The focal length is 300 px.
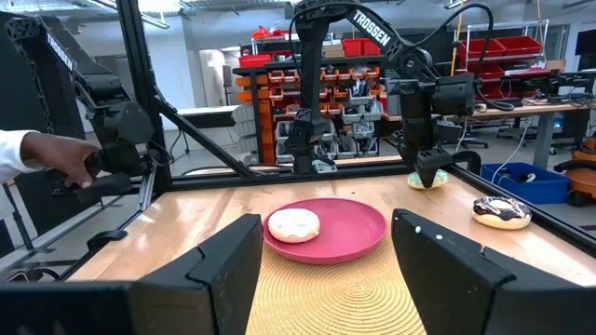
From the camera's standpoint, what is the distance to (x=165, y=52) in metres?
4.50

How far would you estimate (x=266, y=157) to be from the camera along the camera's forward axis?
2506mm

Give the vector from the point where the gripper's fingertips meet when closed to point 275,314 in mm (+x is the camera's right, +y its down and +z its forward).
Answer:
(-37, 140, 219)

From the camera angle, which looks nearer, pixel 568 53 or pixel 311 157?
pixel 311 157

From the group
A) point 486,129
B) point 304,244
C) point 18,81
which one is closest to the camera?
point 304,244

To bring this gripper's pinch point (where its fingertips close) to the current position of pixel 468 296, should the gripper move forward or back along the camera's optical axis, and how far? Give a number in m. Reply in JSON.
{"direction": "back", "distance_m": 0.044}

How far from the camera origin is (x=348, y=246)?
433mm

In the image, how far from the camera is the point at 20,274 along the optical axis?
356 millimetres

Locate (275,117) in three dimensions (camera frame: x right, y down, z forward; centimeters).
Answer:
(-19.6, -40.7, 241.2)

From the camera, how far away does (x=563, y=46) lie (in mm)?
4089

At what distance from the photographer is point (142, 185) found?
0.67m

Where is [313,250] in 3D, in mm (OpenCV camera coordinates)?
(19, 117, 429)

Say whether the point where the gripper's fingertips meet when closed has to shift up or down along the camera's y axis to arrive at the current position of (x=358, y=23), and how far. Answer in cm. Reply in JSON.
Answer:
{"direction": "up", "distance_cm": 30.9}

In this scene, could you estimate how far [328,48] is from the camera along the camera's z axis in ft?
6.57

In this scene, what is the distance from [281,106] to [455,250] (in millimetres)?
2394

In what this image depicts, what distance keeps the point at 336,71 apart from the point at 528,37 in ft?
9.15

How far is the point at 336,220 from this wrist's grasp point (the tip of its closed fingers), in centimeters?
41.1

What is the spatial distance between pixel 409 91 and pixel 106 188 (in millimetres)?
547

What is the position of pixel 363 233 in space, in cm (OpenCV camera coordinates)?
(9.8, 9.9, 46.3)

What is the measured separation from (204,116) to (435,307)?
3119 millimetres

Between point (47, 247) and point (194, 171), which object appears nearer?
point (194, 171)

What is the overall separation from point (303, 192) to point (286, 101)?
180.2 centimetres

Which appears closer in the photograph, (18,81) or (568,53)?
(18,81)

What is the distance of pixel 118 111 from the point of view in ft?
1.48

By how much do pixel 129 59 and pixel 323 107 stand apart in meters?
1.55

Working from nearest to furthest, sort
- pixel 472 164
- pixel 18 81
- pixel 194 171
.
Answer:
1. pixel 472 164
2. pixel 194 171
3. pixel 18 81

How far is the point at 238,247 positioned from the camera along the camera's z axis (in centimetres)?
7.4
